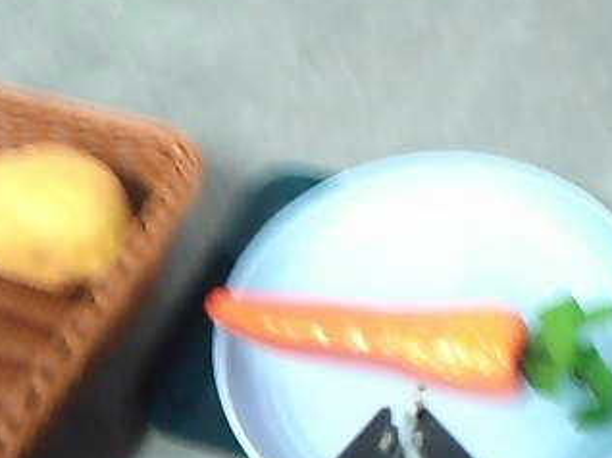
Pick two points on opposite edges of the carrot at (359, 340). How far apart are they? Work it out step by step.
True span ≈ 12.9 cm
Edges: (231, 332), (523, 352)
Span in pixels = √((523 - 231)² + (352 - 332)²) = 293 px
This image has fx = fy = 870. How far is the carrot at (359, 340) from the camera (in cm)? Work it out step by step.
Depth = focal length × true span / span in pixels = 870 × 12.9 / 293 = 38.3 cm
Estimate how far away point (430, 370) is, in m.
0.36
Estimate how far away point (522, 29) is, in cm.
55.2
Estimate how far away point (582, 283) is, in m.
0.41
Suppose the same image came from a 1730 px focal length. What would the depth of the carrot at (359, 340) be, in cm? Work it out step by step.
Depth = focal length × true span / span in pixels = 1730 × 12.9 / 293 = 76.2 cm
